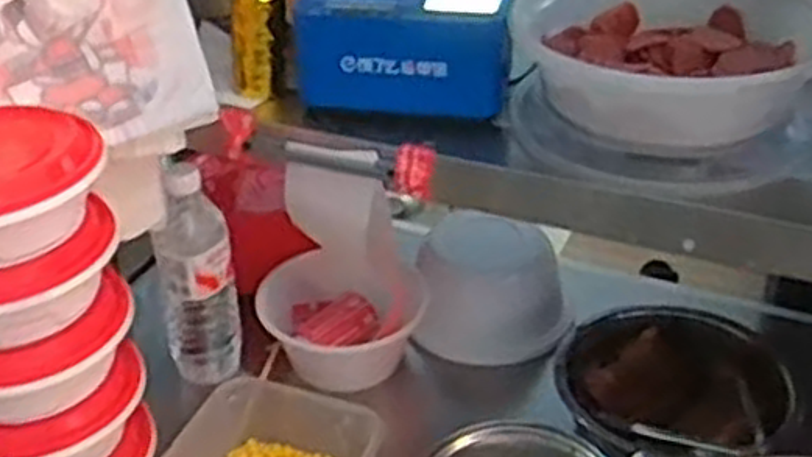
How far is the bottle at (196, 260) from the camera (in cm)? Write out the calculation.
Opposite edges: (178, 158), (212, 387)
Actual size: about 21.8 cm
Size in pixels = sqrt((212 - 178)^2 + (387 - 158)^2) = 232 px
Focal length: about 1030 px
Depth = focal length * actual size / size in pixels = 1030 * 21.8 / 232 = 96.8 cm
